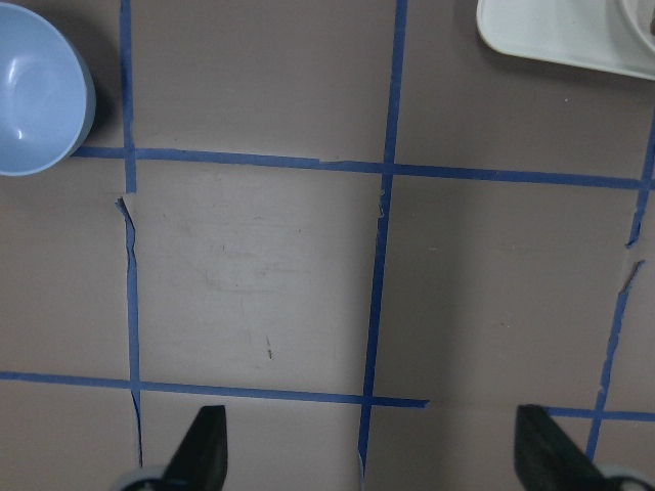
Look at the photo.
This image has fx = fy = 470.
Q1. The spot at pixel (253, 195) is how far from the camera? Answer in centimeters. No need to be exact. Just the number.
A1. 45

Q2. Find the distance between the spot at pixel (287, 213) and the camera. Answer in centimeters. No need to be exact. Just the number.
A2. 45

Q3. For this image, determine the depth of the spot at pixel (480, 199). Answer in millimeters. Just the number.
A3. 447

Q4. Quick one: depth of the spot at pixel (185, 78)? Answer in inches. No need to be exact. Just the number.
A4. 17

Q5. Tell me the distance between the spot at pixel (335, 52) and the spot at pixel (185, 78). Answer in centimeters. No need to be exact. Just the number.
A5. 14

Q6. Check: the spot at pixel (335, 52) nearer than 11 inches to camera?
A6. Nope

